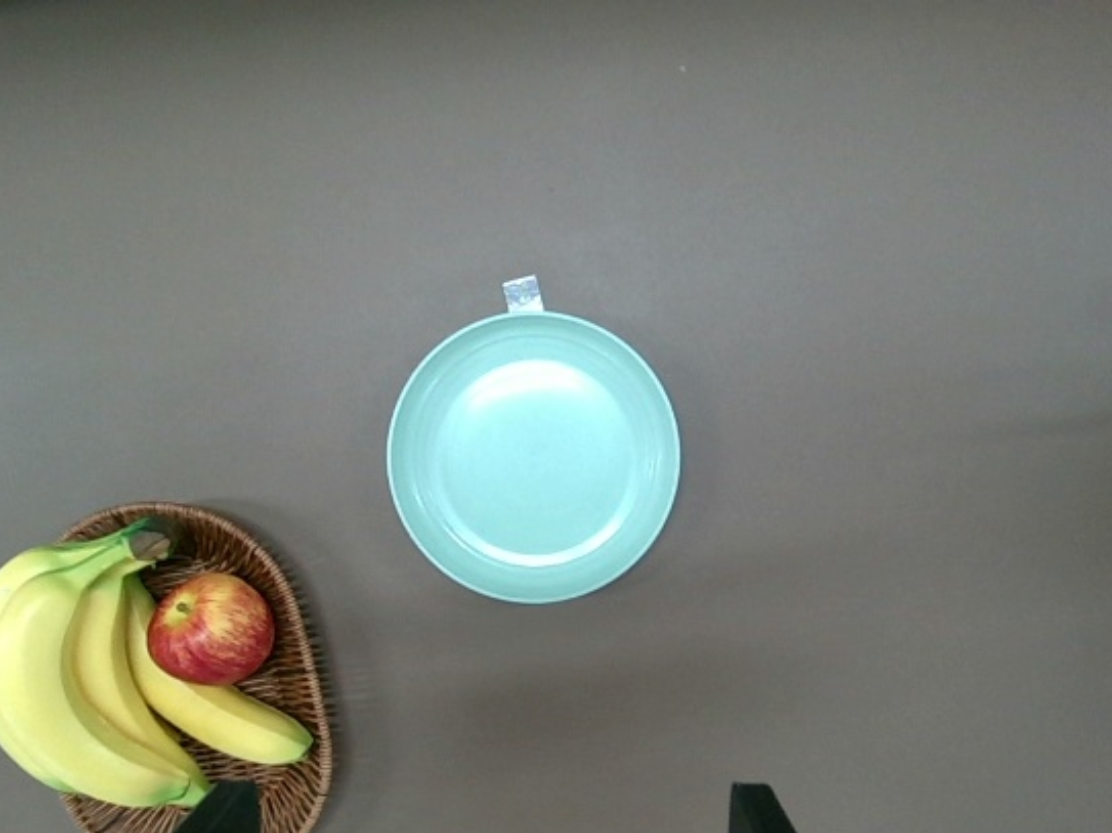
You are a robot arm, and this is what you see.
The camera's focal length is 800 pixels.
Would you mind estimating how wide the pale mint-green plate is? A rough figure will do. Tell me briefly.
I'd put it at 20 centimeters.
